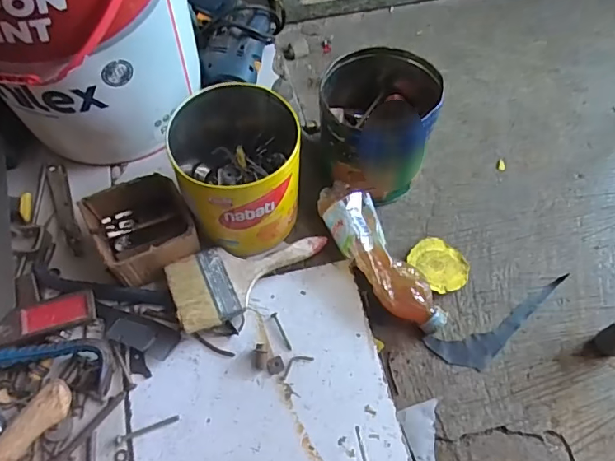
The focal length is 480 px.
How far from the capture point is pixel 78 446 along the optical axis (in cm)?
51.0

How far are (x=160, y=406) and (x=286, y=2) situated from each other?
66.8 cm

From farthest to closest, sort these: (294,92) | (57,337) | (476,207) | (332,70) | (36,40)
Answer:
(294,92) > (476,207) > (332,70) > (57,337) > (36,40)

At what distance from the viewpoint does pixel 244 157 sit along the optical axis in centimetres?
63.0

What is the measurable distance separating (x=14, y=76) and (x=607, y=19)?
945mm

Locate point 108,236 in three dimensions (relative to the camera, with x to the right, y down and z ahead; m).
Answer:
(-0.248, 0.008, 0.592)

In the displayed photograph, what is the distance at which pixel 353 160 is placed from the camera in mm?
612

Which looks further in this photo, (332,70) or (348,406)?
(332,70)

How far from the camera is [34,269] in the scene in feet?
1.932

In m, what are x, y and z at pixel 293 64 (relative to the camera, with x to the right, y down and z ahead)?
(-0.025, -0.285, 0.815)

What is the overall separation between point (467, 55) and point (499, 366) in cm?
51.8

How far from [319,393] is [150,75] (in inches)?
17.18

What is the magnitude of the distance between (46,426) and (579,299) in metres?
0.642

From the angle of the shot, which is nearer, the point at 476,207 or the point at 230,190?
the point at 230,190

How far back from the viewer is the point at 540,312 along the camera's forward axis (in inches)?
23.62

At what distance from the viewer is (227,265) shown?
0.579 m

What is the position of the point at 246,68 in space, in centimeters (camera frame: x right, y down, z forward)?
(-9.2, -24.5, 72.0)

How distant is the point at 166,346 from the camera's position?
0.560 metres

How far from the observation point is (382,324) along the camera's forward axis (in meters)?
0.601

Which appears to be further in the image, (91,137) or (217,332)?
(91,137)

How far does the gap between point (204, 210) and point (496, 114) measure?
0.496 metres

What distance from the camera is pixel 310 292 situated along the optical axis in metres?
0.599

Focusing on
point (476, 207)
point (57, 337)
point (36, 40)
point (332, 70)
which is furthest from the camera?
point (476, 207)
